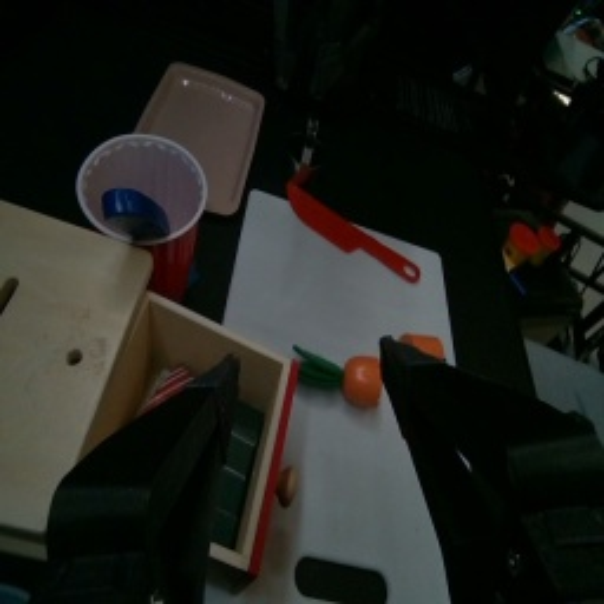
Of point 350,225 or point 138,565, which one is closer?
point 138,565

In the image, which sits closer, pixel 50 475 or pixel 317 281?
pixel 50 475

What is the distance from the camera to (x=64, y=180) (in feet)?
1.47

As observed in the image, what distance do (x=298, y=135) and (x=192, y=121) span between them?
0.16 m

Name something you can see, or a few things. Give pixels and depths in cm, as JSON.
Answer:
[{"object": "red knife", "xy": [355, 230], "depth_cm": 53.0}, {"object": "drawer", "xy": [239, 461], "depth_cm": 30.1}, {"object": "white mat", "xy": [355, 296], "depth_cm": 48.1}, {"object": "small tan cabinet", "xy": [71, 357], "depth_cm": 24.4}, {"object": "toy carrot", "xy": [362, 381], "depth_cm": 39.5}]

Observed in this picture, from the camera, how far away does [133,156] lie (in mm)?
330

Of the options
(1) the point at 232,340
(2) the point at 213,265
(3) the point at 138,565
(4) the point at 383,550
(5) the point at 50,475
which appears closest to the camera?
(3) the point at 138,565

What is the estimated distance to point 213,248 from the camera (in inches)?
18.00

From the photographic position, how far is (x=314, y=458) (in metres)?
0.38

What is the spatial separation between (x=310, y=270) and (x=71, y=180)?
0.30 m

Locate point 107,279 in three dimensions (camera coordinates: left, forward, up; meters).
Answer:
(0.143, 0.269, 0.014)

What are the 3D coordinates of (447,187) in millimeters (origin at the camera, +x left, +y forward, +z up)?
(-248, 635, 152)

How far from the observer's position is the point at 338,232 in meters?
0.52

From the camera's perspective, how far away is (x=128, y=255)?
28.2 centimetres

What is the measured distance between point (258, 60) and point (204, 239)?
0.33 metres

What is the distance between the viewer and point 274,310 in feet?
1.45

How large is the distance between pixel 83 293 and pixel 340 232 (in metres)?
0.34

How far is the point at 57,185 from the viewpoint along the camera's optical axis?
441mm
